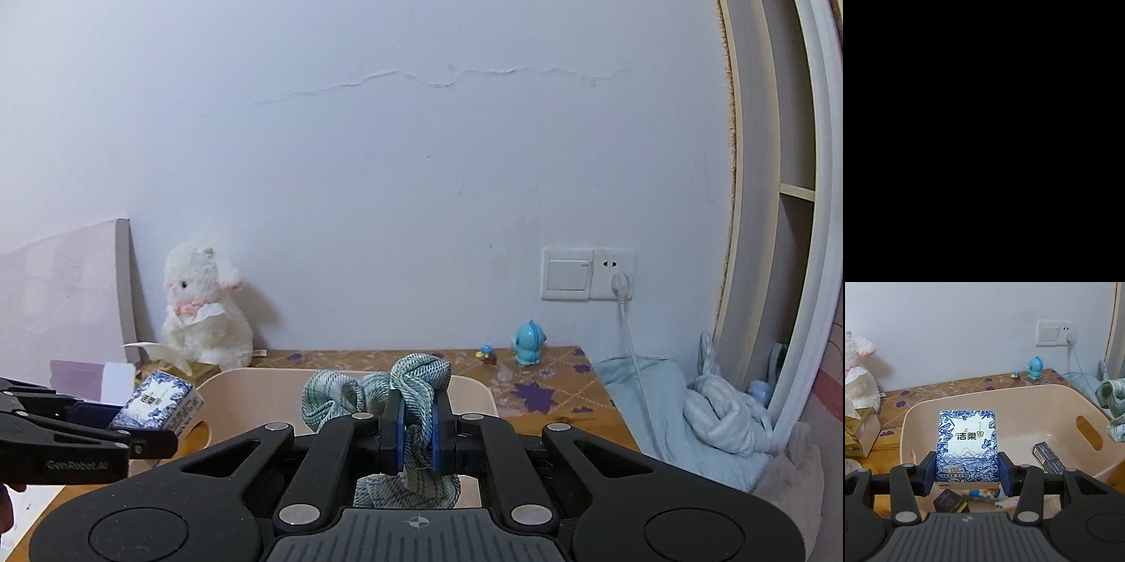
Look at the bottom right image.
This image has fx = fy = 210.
Q1. Depth-wise, how much farther is the patterned mat seen at (956, 389) than the small black-and-yellow box seen at (950, 501)?
A1. Relative to the camera, the patterned mat seen at (956, 389) is deeper than the small black-and-yellow box seen at (950, 501) by 30.9 cm.

Q2. Depth estimate for the spot at pixel (892, 380), please.
A2. From the lens, the spot at pixel (892, 380) is about 55.5 cm away.

Q3. Estimate how far from the lens the blue-and-white tissue pack seen at (966, 442) is.
A3. The z-distance from the camera to the blue-and-white tissue pack seen at (966, 442) is 15.2 cm.

